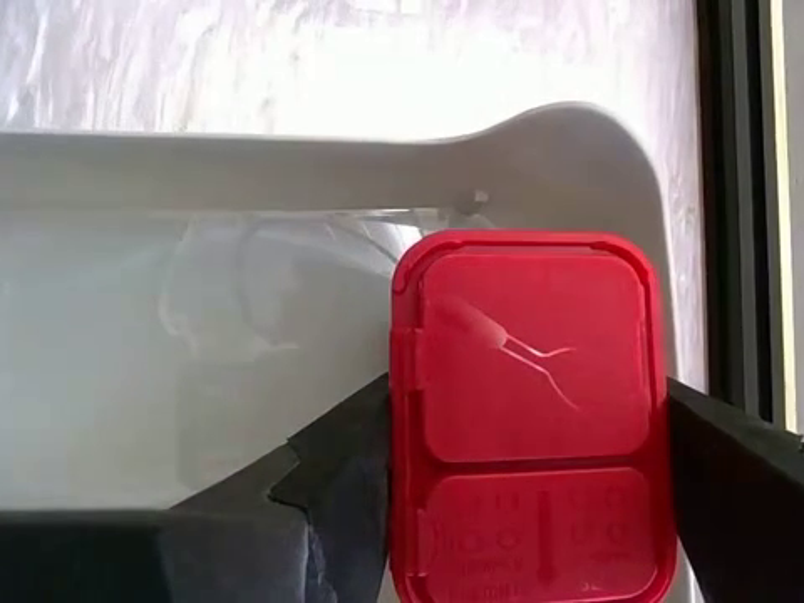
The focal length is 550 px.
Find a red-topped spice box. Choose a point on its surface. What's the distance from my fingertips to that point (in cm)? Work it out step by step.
Where the fingertips would meet: at (524, 396), depth ≈ 10.9 cm
Red-topped spice box: at (531, 417), depth ≈ 8.7 cm
Ahead = object depth − fingertip depth = 8.7 − 10.9 = -2.2 cm
Right of the fingertips ≈ -0.1 cm
Down from the fingertips ≈ 0.0 cm
Distance = √(ahead² + right² + down²) = √((-2.2)² + (-0.1)² + 0.0²) = 2.2 cm
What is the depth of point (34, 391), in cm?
15.6
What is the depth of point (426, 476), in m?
0.085
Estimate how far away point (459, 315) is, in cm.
8.9
